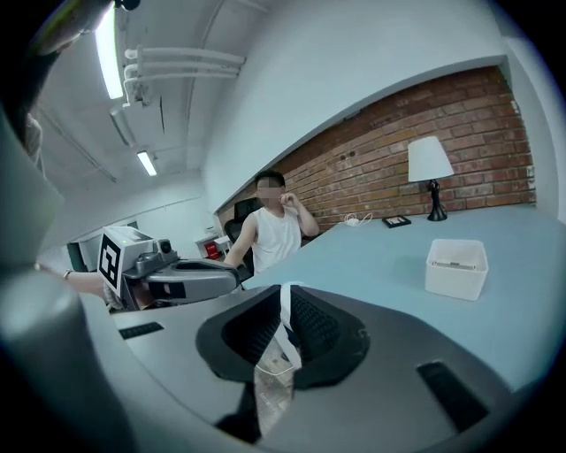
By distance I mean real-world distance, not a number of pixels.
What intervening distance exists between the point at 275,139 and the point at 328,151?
0.473 m

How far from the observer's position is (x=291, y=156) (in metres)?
1.125

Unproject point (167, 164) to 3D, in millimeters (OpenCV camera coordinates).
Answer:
(-3303, -1679, 2945)

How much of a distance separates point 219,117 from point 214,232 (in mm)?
3288

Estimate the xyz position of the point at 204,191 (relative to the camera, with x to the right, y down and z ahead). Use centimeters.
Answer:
(-258.1, -103.1, 398.7)

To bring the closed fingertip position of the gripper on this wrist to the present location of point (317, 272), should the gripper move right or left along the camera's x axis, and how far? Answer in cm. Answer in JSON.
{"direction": "right", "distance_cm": 12.3}

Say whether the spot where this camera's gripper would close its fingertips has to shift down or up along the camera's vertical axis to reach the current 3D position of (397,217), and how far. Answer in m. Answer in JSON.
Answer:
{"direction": "up", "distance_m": 0.085}

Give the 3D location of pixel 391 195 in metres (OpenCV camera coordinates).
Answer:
(0.616, -0.154, 0.640)

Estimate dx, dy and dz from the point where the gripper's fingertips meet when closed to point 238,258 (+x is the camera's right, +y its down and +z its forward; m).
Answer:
(-0.253, 0.154, 0.634)

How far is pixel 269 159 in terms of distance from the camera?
1.178 m

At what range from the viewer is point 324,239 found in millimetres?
714

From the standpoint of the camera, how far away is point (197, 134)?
7.936 feet

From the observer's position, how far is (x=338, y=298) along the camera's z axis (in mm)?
75

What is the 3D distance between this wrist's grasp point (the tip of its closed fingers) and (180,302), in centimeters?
10.8

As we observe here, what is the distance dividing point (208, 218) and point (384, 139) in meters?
4.555

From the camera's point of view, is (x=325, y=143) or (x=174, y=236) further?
(x=174, y=236)

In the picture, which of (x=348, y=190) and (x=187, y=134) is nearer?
(x=348, y=190)

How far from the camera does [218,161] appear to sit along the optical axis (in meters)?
2.276

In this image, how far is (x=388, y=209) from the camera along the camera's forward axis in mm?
672

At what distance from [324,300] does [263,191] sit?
0.801m

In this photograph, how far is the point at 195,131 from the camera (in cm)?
226.9

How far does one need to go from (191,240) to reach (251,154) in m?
3.639

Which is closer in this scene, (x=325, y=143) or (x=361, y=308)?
(x=361, y=308)

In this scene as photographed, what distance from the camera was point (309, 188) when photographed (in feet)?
3.586

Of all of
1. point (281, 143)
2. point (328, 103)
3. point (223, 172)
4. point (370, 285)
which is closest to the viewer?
point (370, 285)

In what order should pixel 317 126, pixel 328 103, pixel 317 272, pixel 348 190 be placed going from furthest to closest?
pixel 348 190 → pixel 317 126 → pixel 328 103 → pixel 317 272

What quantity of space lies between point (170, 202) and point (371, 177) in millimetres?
4901
